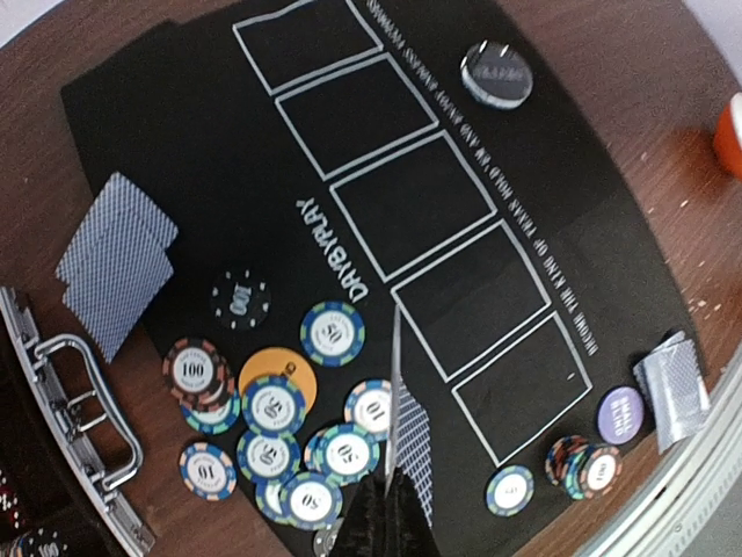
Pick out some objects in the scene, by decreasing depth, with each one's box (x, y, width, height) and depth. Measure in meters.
- black poker chip: [460, 41, 73, 69], 0.271 m
- black poker mat: [63, 0, 630, 556], 0.264 m
- plastic-wrapped card deck: [641, 339, 69, 114], 0.253 m
- blue poker chip: [486, 465, 48, 53], 0.247 m
- blue poker chip: [300, 302, 65, 65], 0.237 m
- blue poker chip: [344, 379, 48, 63], 0.237 m
- orange poker chip: [239, 347, 79, 65], 0.230 m
- blue poker chip: [562, 446, 30, 54], 0.230 m
- blue poker chip: [313, 424, 67, 62], 0.228 m
- blue poker chip: [303, 428, 24, 44], 0.227 m
- black poker chip: [210, 266, 61, 65], 0.226 m
- blue poker chip: [241, 375, 65, 61], 0.223 m
- blue poker chip: [281, 472, 62, 59], 0.218 m
- blue poker chip: [237, 429, 64, 55], 0.217 m
- blue poker chip: [181, 391, 60, 44], 0.217 m
- blue poker chip: [255, 483, 34, 42], 0.213 m
- blue poker chip: [179, 442, 58, 59], 0.213 m

